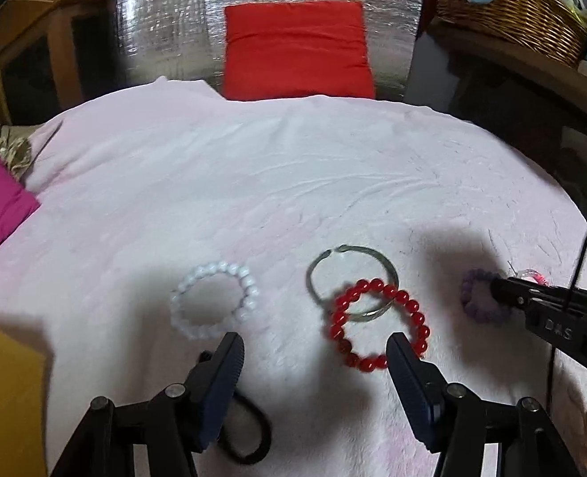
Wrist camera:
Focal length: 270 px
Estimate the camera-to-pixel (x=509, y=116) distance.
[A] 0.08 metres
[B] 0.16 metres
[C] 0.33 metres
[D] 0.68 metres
D

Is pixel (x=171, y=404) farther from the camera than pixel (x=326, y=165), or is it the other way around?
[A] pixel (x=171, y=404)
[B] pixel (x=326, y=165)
B

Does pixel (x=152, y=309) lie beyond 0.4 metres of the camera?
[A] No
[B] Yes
A

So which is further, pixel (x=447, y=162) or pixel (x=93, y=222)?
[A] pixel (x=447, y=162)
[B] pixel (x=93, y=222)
A

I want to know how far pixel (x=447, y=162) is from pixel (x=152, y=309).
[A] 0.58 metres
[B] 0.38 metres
B

